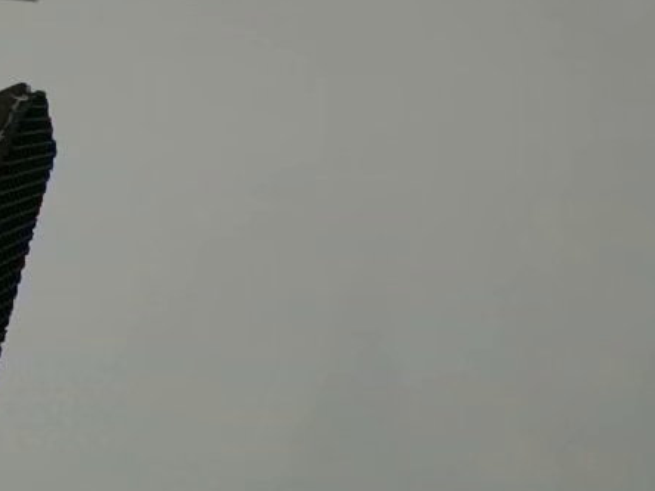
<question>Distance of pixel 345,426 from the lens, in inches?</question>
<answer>Around 10.4 in</answer>
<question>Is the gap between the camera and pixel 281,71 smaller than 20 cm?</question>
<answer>No</answer>
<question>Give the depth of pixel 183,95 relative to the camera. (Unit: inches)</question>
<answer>Around 13.9 in</answer>
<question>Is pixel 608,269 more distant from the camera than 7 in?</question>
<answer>Yes</answer>
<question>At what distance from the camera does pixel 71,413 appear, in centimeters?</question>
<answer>Around 26.6 cm</answer>
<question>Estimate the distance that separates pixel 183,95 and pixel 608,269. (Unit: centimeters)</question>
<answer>Around 16.2 cm</answer>
